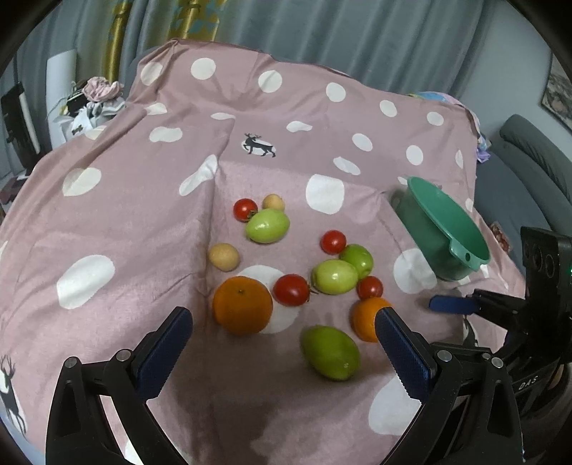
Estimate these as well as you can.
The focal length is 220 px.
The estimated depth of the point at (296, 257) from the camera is 24.2 centimetres.
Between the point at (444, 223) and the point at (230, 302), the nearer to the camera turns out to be the point at (230, 302).
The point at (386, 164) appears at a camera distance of 55.3 centimetres.
